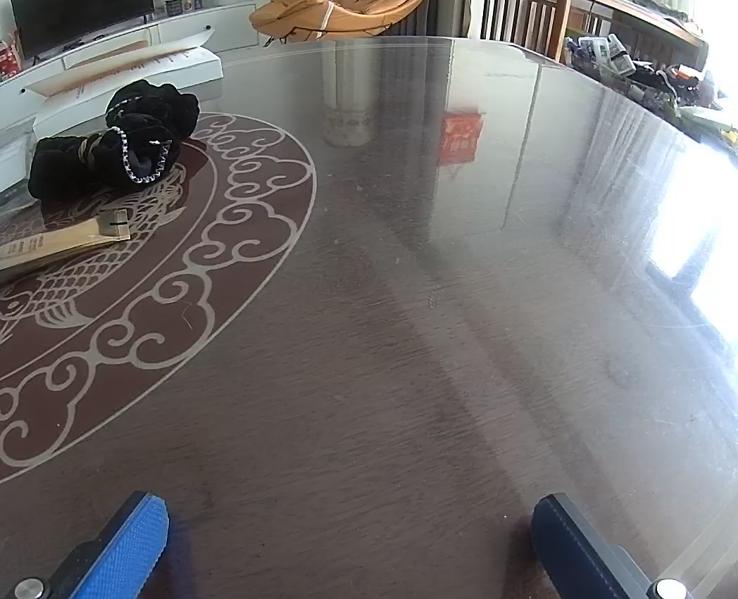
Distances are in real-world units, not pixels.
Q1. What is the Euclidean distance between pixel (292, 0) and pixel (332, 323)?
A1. 208.0 cm

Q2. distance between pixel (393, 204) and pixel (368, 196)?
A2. 1.4 cm

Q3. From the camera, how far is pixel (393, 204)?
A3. 21.1 cm

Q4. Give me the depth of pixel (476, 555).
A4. 9.8 cm

